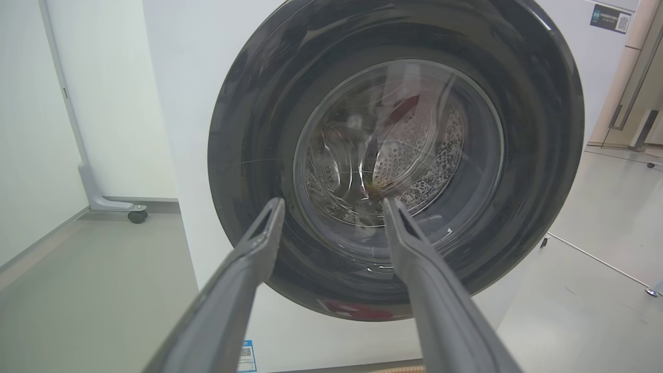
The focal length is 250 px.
Seen from the camera, which is farther off, the spot at (86, 353) or the spot at (537, 41)? -> The spot at (86, 353), I'd say.
Could you check which is nearer to the camera, the spot at (400, 137) or the spot at (273, 60)? -> The spot at (273, 60), by the look of it.
closer one? the spot at (298, 234) / the spot at (549, 259) -> That's the spot at (298, 234).
